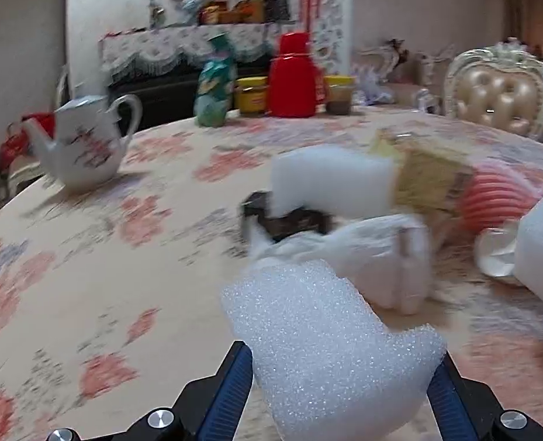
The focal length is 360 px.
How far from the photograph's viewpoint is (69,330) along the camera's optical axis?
244 millimetres

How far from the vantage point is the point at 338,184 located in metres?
0.291

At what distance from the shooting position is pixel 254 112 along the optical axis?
3.196 ft

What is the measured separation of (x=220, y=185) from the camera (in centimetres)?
50.5

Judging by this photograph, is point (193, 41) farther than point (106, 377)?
Yes

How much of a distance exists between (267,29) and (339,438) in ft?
9.738

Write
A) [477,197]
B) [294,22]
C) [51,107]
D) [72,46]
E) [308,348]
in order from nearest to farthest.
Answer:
[308,348]
[477,197]
[72,46]
[51,107]
[294,22]

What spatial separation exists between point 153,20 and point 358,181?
2.744 meters

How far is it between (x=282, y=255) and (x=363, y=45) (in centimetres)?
383.3

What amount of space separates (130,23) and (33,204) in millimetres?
2387

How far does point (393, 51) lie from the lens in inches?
137.15

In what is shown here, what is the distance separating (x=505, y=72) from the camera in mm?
1213

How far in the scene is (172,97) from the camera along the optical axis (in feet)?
7.446

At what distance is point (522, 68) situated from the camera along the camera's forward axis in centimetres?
114.6

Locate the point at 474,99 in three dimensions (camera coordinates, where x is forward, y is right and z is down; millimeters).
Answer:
(1328, 852, -555)

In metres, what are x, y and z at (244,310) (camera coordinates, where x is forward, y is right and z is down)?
(0.138, -0.011, 0.035)

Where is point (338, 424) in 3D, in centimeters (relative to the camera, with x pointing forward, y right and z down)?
(9.2, 1.8, 6.0)

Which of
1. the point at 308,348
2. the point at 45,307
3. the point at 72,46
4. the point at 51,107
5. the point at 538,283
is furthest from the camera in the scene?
the point at 51,107

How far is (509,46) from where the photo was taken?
3.900 feet

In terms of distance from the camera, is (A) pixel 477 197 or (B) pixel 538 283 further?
(A) pixel 477 197

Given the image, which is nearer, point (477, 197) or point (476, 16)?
point (477, 197)

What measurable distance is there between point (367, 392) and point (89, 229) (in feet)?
1.325

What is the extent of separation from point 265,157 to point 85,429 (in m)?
0.513
